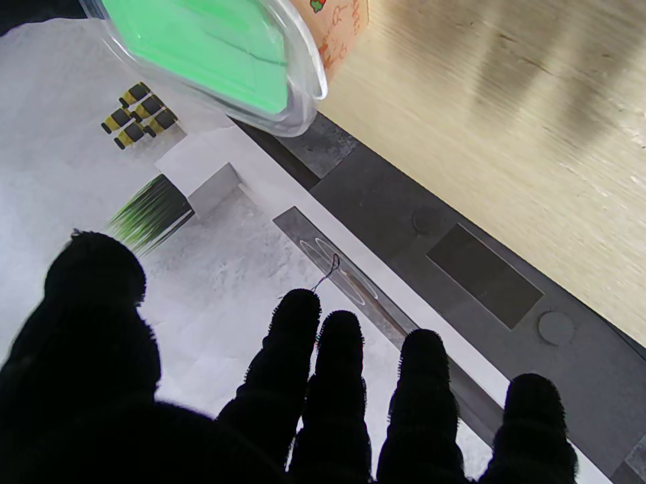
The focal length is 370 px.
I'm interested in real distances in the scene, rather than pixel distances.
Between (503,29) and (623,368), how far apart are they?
393 mm

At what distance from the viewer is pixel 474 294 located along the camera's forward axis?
1.417ft

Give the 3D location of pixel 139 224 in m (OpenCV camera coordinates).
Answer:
(-0.257, -0.024, 0.496)

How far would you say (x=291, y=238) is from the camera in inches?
18.54

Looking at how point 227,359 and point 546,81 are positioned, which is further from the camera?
point 227,359

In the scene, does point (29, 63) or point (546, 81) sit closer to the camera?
point (546, 81)

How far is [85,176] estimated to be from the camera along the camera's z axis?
20.79 inches

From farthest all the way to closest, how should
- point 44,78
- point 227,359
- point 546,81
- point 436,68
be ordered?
1. point 44,78
2. point 227,359
3. point 436,68
4. point 546,81

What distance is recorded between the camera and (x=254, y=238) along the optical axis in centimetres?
47.5

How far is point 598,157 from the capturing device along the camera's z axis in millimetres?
186

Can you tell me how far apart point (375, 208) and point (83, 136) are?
18.30 inches

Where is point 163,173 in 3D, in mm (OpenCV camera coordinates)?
(-222, -95, 495)

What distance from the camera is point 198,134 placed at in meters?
0.53

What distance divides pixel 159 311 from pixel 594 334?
49.7 centimetres

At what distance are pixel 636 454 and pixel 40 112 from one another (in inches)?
35.92

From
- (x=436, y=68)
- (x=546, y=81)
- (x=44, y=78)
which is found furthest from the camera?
(x=44, y=78)

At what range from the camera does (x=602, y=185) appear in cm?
19.9

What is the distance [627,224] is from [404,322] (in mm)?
257

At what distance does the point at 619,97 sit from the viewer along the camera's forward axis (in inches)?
6.00

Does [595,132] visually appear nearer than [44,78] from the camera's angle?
Yes

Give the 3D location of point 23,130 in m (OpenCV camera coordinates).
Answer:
(-0.493, -0.184, 0.565)

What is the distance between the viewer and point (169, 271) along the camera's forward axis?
47.4cm

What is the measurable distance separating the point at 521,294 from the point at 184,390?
0.41m
